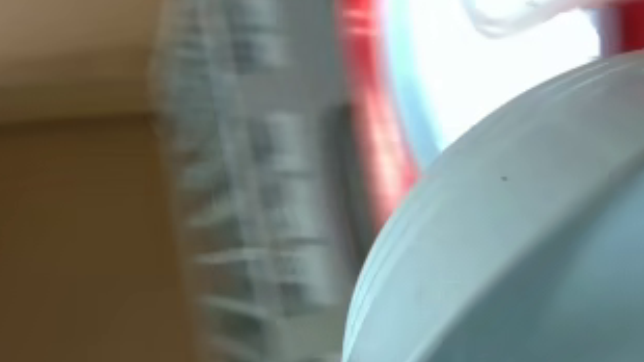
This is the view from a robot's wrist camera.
(1) Point (82, 252) or point (505, 184): which one is farther away from the camera?
Solution: point (82, 252)
(2) Which of point (100, 300) and point (362, 17) is at the front, depth-wise?
Solution: point (362, 17)
(3) Depth of point (264, 94) minus depth of point (580, 179)?
Solution: 0.447 m
(4) i need the depth for point (167, 48)
Solution: 0.875 m
(5) Give me the direct distance from point (362, 17) to point (264, 94).
Solution: 0.096 m
